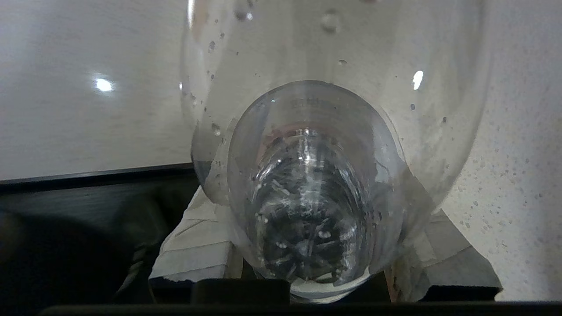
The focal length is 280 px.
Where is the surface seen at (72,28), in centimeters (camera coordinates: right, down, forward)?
(-19.5, -12.3, 26.2)

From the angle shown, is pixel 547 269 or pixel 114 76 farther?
pixel 114 76

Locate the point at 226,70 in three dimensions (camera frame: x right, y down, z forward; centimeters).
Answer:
(-4.8, -7.7, 24.5)

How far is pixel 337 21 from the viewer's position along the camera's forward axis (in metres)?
0.252

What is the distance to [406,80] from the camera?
0.240m

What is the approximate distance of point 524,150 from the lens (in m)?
0.217

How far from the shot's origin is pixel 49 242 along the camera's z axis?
0.652ft

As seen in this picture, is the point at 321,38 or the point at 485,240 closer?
the point at 485,240

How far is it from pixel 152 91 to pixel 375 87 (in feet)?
0.624

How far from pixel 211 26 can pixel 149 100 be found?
0.284 feet

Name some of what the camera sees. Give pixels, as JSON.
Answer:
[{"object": "bottle", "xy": [316, 175]}]

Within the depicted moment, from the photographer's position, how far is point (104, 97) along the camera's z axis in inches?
9.49

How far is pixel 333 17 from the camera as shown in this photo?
0.830 ft

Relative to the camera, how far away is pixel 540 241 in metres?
0.200

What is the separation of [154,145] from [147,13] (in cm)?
13.4

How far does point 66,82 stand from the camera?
9.67 inches

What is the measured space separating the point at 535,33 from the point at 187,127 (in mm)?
310
